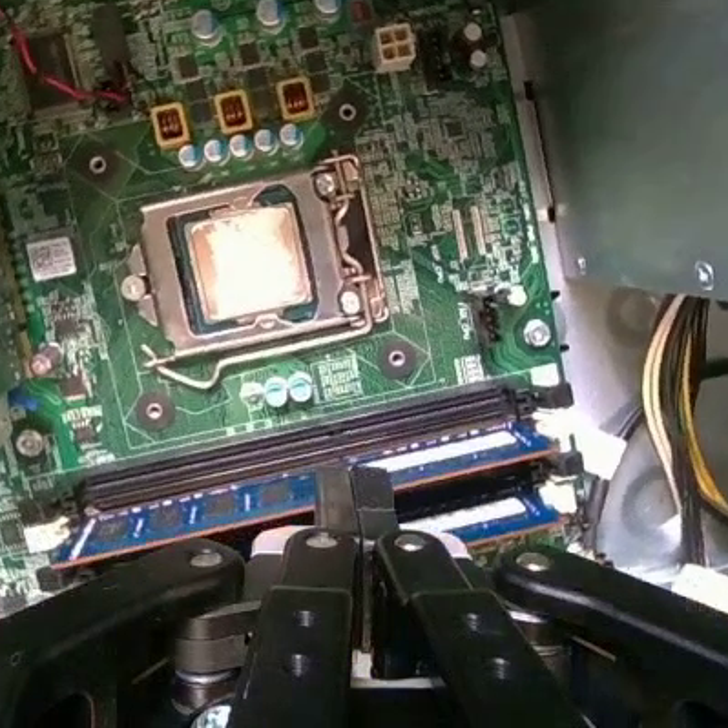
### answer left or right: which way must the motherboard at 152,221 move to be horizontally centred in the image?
right

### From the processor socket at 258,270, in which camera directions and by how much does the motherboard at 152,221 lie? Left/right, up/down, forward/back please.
3.1 cm left; 1.4 cm up; 0.2 cm back

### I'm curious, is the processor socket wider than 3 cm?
yep

